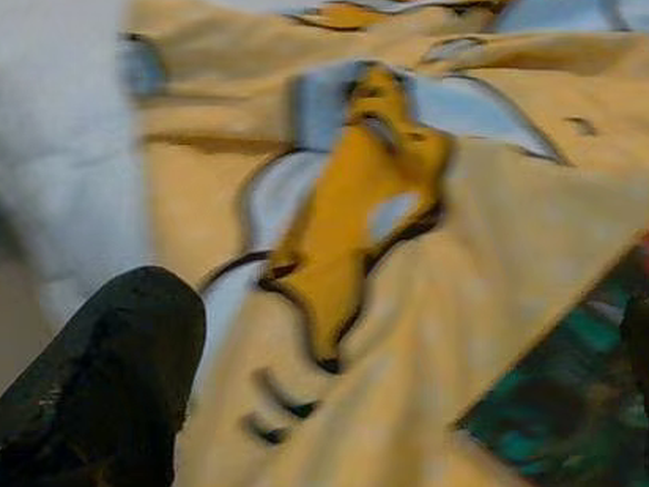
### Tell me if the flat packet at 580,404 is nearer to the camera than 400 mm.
Yes.

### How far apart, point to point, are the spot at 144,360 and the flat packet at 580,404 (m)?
roughly 0.190 m

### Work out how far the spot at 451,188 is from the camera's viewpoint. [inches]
11.1 in, roughly.

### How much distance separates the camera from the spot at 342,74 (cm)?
Close to 34.7 cm.

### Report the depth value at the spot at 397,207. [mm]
292 mm or so.

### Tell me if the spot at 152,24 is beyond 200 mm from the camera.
Yes.

